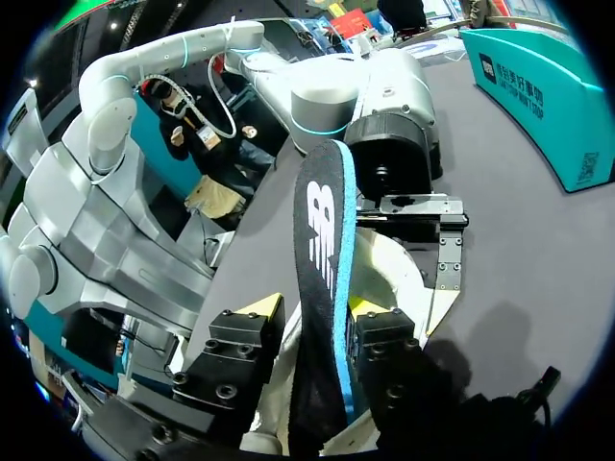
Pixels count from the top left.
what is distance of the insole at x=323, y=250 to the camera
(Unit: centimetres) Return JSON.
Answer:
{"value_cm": 9.3}
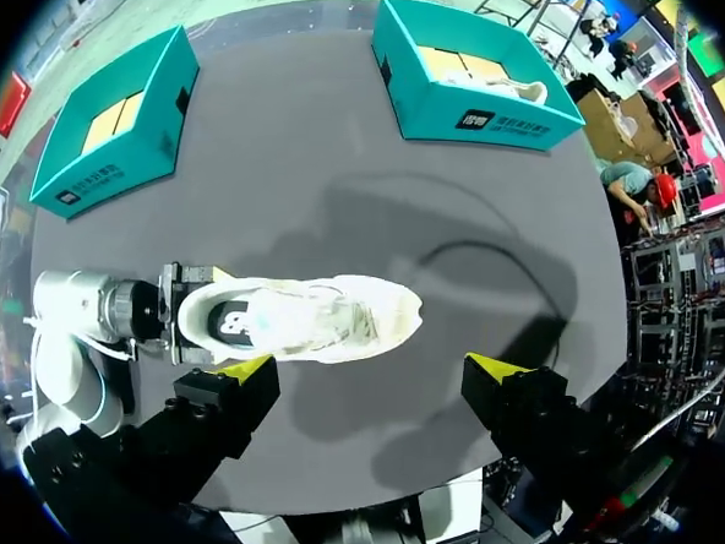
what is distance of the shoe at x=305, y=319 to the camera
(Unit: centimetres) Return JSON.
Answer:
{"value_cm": 26.2}
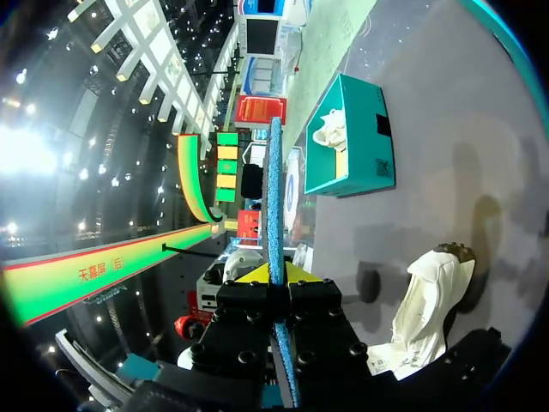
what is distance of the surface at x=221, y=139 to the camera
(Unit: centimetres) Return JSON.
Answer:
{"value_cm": 791.0}
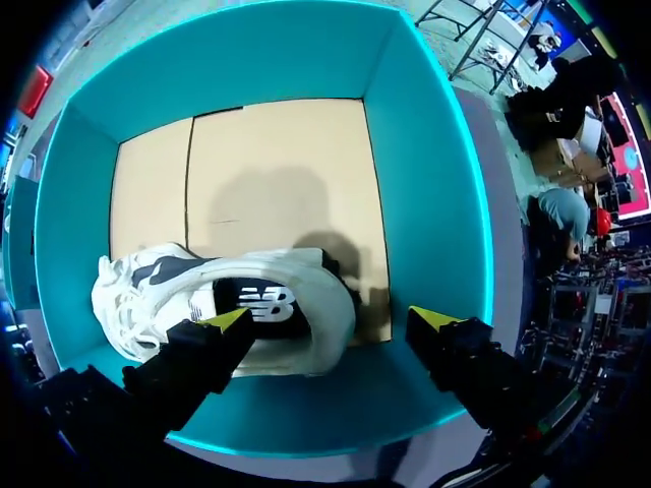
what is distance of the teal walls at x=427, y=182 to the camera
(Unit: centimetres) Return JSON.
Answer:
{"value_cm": 13.2}
